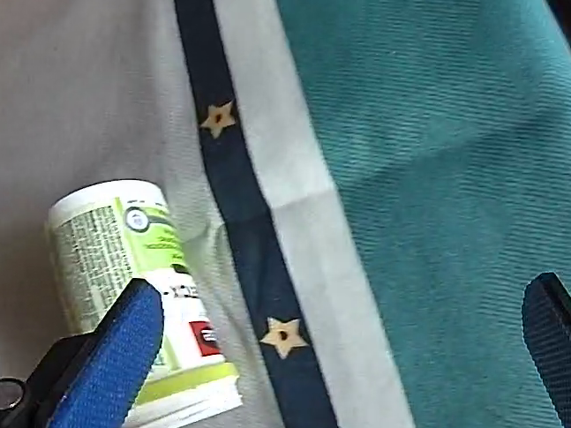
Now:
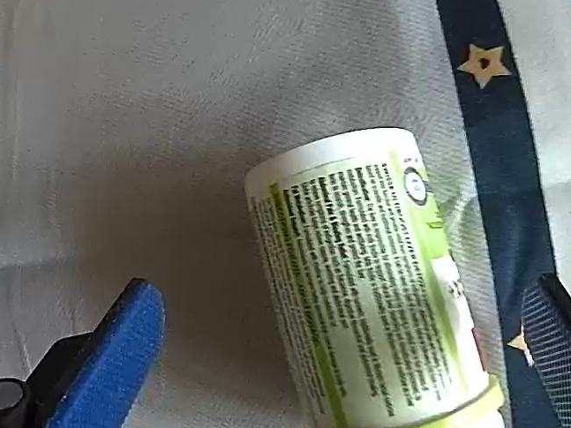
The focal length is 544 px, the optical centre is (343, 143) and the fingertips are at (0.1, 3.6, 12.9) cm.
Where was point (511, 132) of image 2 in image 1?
[238, 170]
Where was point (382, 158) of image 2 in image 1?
[108, 202]
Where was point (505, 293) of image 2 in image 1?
[251, 299]
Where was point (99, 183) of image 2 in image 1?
out of view
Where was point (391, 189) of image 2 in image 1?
[113, 222]
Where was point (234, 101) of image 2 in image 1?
[68, 175]
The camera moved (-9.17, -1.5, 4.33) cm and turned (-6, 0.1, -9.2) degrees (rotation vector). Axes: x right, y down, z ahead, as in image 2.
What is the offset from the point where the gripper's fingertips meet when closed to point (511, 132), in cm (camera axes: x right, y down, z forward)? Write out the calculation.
Match in image 1: (238, 170)
Lens distortion: small
With the camera's turn undone = (238, 170) rotated by (6, -0.1, 9.2) degrees = (238, 96)
Parallax in x = 238 - 511 = -273 px
Pixels from centre = 238 - 343 = -105 px
Depth = (focal length * move right - pixels from centre * move ahead) / parallax = (544 * (-9.17) - (-105) * 4.33) / (-273) = (-4988.48 - (-454.65)) / (-273) = -4533.83 / (-273) = 16.6 cm
Right of the camera ≈ 5.3 cm
Down from the camera ≈ -0.3 cm
Offset = (right, down, depth) - fingertips = (5.3, -0.3, 16.6) - (0.1, 3.6, 12.9) = (5.2, -3.9, 3.7) cm
Is that point where the fingertips would close? no
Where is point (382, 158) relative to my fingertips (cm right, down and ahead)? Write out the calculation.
Match in image 1: (108, 202)
Lens distortion: too large to triangulate
Estimated depth ≈ 13.1 cm
Right of the camera = (x - centre x) * depth / focal length = (382 - 343) * 13.1 / 544 = 0.9 cm
Down from the camera = (y - centre y) * depth / focal length = (158 - 143) * 13.1 / 544 = 0.4 cm
Offset = (right, down, depth) - fingertips = (0.9, 0.4, 13.1) - (0.1, 3.6, 12.9) = (0.8, -3.2, 0.2) cm
Is that point where the fingertips would close? no
